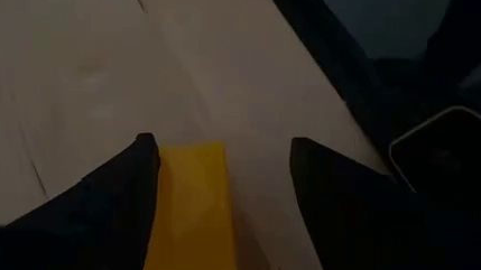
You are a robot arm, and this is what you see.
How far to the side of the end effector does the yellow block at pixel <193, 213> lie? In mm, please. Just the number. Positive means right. -11
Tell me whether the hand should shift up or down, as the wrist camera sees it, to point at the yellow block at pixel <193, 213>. down
